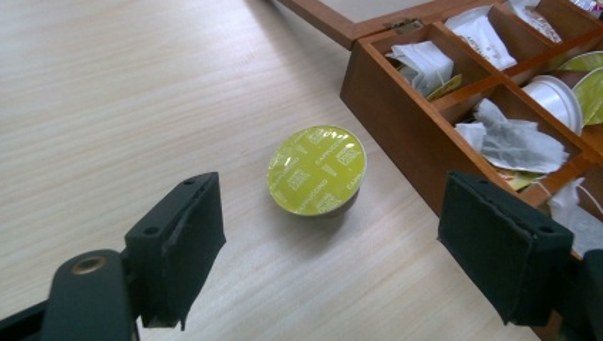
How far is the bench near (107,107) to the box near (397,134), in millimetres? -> Roughly 193mm.
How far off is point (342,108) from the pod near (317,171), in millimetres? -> Roughly 85mm.
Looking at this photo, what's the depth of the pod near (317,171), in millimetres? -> Roughly 161mm.
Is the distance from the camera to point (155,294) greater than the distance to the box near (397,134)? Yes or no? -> No.
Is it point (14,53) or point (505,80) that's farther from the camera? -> Point (14,53).
